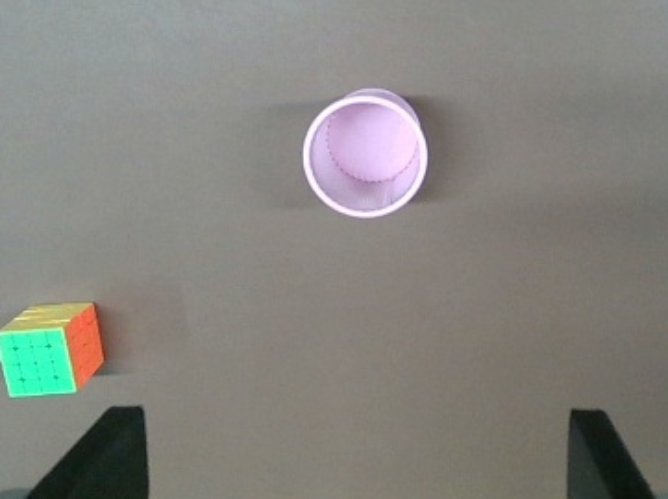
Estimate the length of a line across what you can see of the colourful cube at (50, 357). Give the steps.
Actual span ≈ 7.7 cm
Opposite edges: (46, 306), (53, 393)
Span in pixels = √((53 - 46)² + (393 - 306)²) = 87 px
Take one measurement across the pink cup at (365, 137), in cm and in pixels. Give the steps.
Actual span ≈ 9.7 cm
Opposite edges: (365, 89), (365, 217)
Span in pixels = 217 - 89 = 128 px
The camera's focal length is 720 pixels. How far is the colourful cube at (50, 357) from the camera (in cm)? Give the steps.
Depth = focal length × actual span / span in pixels = 720 × 7.7 / 87 = 63.7 cm
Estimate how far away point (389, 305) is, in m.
0.648
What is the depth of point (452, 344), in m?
0.654
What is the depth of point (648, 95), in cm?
60.6
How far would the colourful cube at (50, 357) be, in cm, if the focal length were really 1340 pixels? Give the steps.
Depth = focal length × actual span / span in pixels = 1340 × 7.7 / 87 = 118.6 cm
